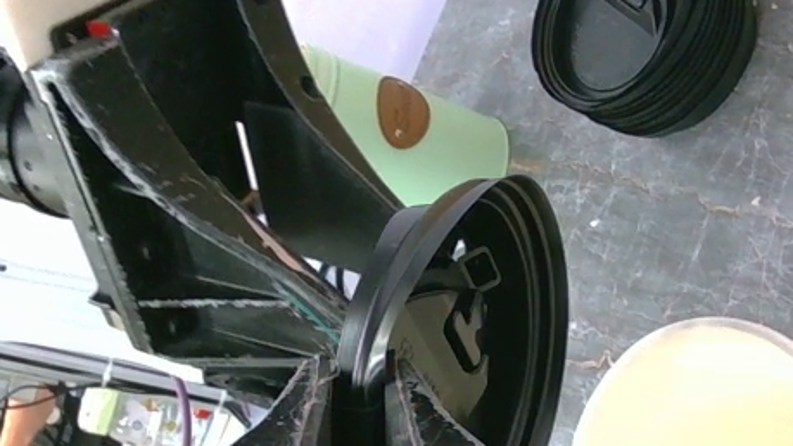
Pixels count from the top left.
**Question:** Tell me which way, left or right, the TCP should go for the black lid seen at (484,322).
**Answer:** Right.

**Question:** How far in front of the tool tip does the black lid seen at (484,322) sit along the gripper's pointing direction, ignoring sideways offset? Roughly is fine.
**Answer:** 0.03 m.

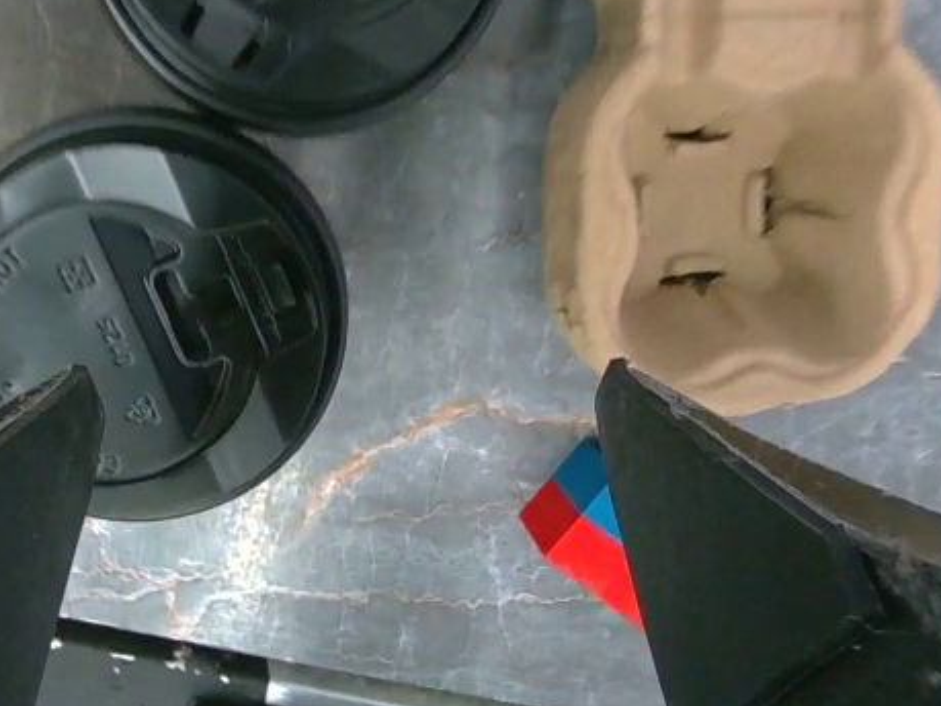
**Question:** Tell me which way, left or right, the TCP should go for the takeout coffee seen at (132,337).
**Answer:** Left.

